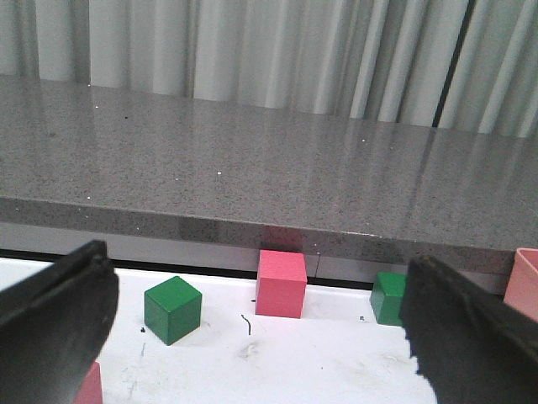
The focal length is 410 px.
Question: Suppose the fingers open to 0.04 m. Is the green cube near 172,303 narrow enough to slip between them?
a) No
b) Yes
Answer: a) No

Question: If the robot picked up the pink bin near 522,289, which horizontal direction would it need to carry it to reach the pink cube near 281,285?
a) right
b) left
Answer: b) left

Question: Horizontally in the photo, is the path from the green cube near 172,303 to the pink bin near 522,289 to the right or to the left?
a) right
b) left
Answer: a) right

